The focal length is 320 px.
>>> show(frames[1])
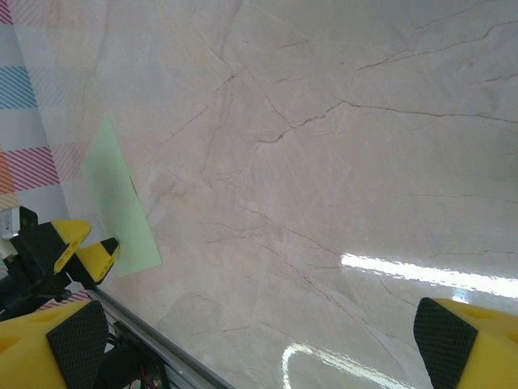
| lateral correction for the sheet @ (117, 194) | Left by 0.189 meters. |
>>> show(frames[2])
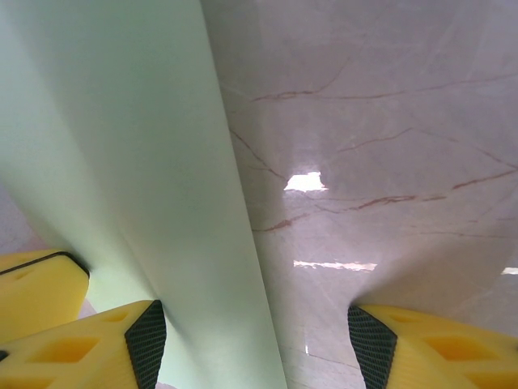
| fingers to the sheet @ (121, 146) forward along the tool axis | 0.006 meters. |
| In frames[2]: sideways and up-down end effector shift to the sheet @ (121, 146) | Left by 0.034 meters / up by 0.049 meters. |
